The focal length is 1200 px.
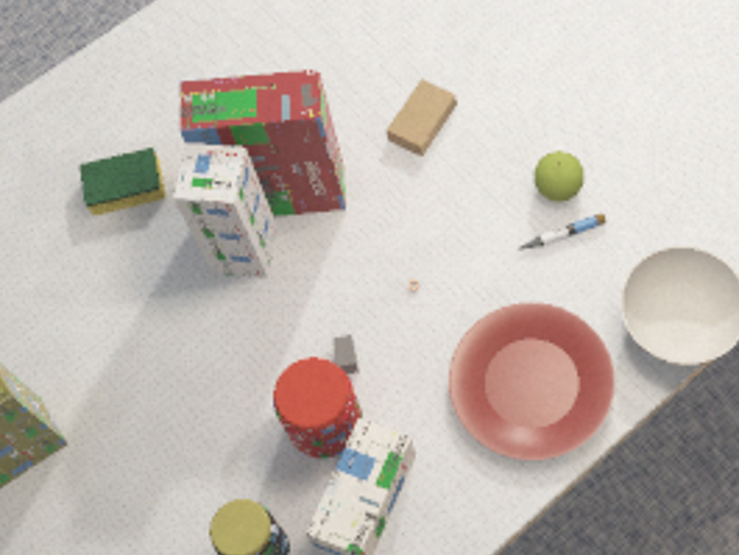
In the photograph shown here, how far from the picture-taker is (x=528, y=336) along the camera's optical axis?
141.0 cm

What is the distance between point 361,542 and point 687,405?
3.241ft

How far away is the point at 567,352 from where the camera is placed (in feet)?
4.58

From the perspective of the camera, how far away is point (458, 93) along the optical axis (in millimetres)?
1566

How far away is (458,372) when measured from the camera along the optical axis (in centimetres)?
139.1

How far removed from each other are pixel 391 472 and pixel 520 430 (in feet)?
0.55

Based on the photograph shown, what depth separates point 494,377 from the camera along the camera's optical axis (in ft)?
4.58

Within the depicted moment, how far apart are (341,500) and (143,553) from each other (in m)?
0.24

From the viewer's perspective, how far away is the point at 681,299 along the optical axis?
1.41 meters

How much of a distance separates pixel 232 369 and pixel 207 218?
7.66 inches

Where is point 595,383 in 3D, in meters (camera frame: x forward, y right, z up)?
(1.370, 0.261, -0.123)

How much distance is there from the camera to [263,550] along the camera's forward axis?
1248 mm

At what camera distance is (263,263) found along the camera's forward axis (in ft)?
4.78

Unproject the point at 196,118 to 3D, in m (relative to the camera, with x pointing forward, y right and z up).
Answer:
(1.331, -0.186, 0.172)

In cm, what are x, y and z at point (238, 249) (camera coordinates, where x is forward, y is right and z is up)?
(141.8, -15.0, 3.2)

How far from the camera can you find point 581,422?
1.35 m
